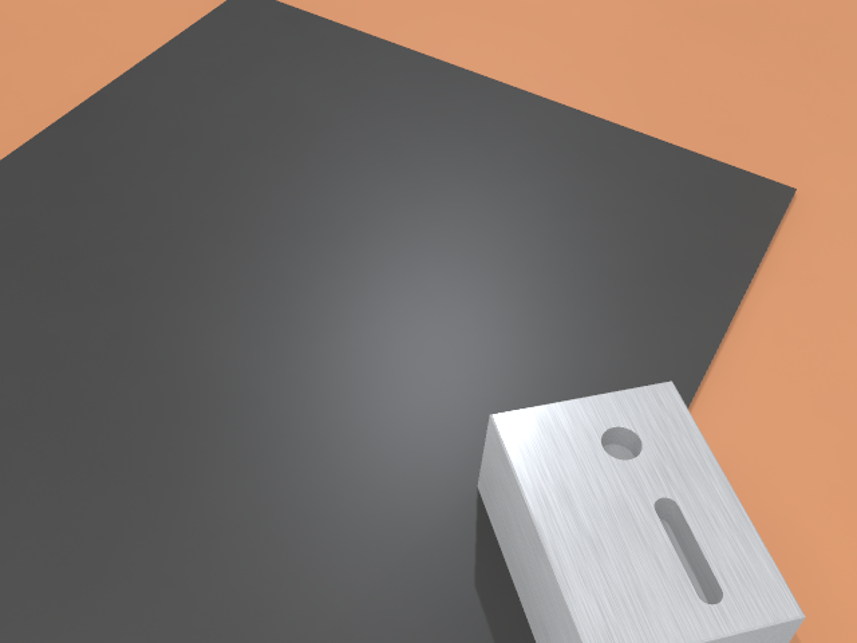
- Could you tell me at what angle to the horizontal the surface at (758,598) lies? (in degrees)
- 0 degrees.
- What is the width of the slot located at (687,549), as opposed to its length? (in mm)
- 6 mm.
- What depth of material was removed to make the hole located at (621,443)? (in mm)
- 7 mm.
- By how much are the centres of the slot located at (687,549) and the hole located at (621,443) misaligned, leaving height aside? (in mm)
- 33 mm.
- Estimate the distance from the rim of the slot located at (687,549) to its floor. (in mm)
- 9 mm.
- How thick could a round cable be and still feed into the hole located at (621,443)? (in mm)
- 11 mm.
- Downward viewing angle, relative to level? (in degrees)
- 46 degrees.
